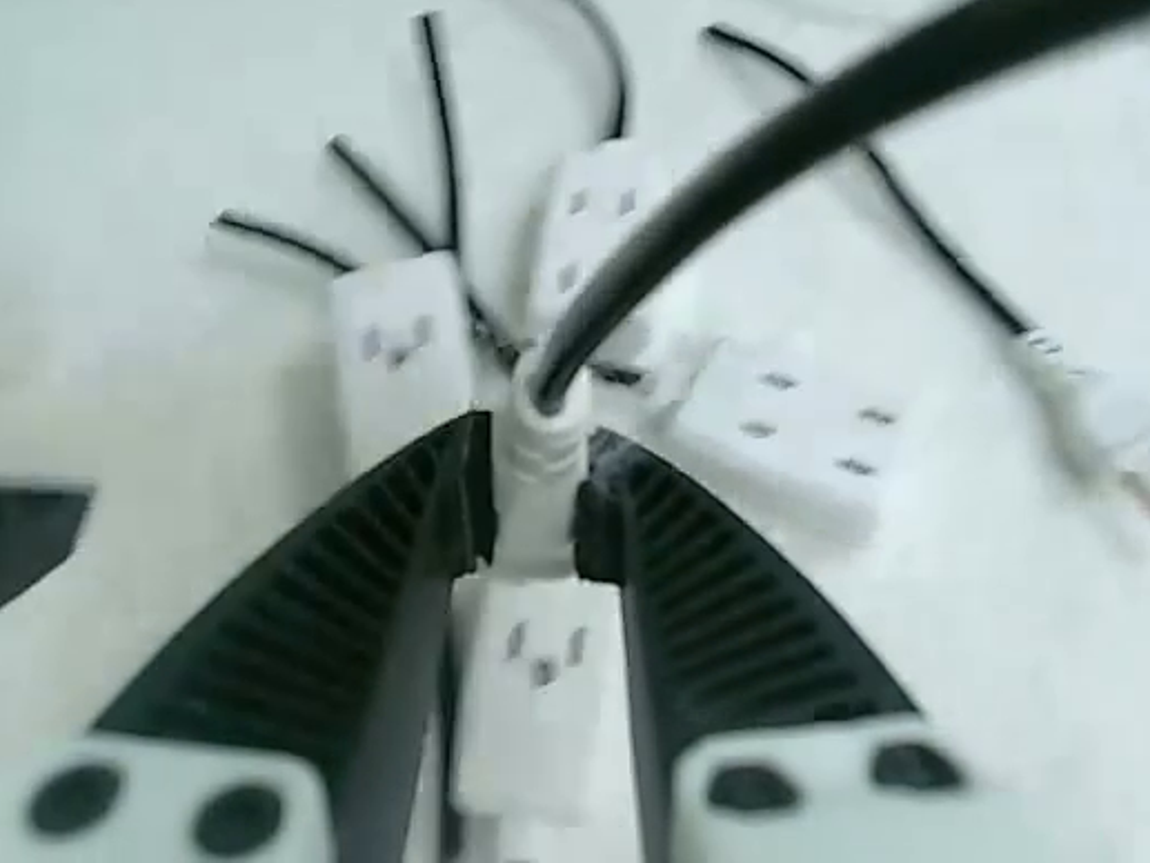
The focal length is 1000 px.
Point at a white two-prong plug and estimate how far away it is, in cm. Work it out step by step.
Pixel: (1115, 439)
Endpoints: (1087, 484), (1141, 394)
Size in pixels = √((1141 - 1087)² + (484 - 394)²) = 105 px
Real size ≈ 2.4 cm
Distance = focal length × real size / size in pixels = 1000 × 2.4 / 105 = 22.9 cm
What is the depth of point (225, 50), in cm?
32.0
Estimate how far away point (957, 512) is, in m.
0.220
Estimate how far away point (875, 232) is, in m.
0.258
